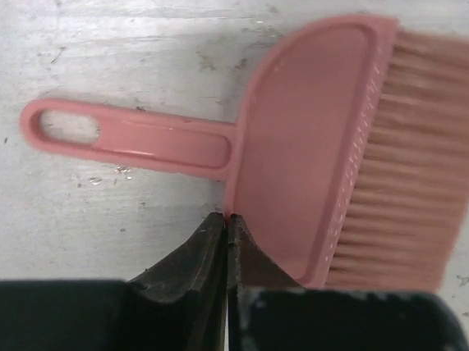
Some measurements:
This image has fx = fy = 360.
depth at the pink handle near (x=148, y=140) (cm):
14.3
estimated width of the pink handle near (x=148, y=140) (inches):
0.9
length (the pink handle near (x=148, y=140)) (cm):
8.3
